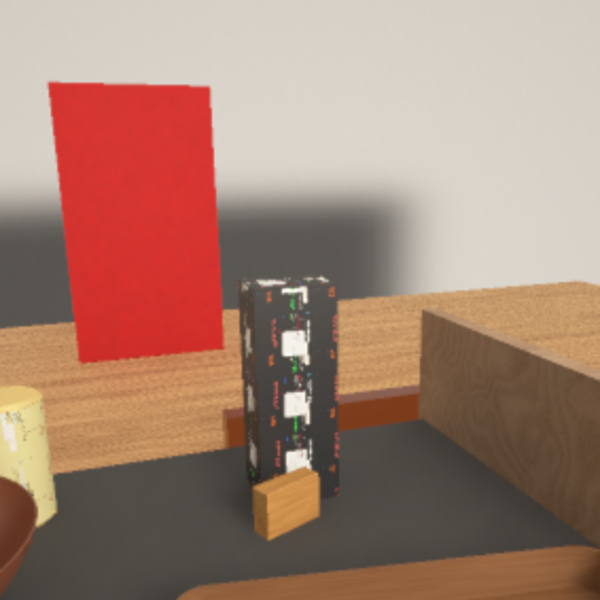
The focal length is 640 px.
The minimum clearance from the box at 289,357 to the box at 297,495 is 0.5 in.
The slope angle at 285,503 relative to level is 90 deg.
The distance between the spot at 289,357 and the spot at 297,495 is 4.9 in.
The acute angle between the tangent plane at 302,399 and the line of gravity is 0 deg.
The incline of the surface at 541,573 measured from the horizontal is 90 deg.
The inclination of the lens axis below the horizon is 11 deg.
